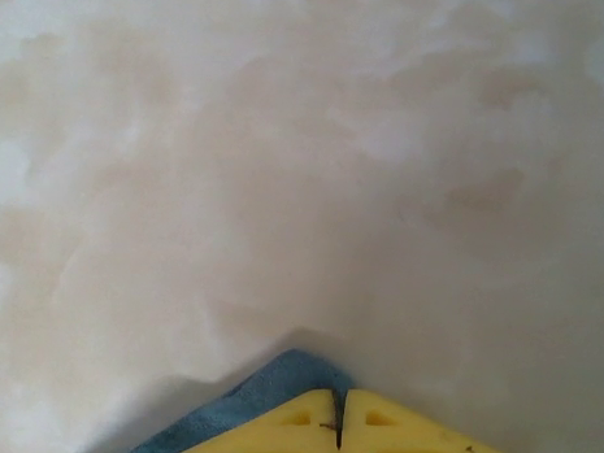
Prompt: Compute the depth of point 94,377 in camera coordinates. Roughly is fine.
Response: About 11 cm from the camera.

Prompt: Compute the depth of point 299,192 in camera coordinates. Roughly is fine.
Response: About 9 cm from the camera.

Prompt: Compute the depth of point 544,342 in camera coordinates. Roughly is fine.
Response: About 8 cm from the camera.

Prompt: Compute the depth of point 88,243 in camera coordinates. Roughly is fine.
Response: About 11 cm from the camera.

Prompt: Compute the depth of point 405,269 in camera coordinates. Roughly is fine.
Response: About 9 cm from the camera.

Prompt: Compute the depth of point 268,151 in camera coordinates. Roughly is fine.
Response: About 10 cm from the camera.

